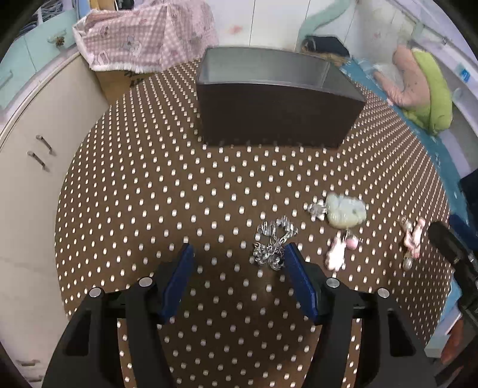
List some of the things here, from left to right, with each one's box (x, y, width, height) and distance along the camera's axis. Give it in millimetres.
cardboard box: [95, 70, 59, 34], 632 mm
dark brown box: [196, 47, 170, 101], 120 mm
silver chain bracelet: [252, 215, 46, 56], 131 mm

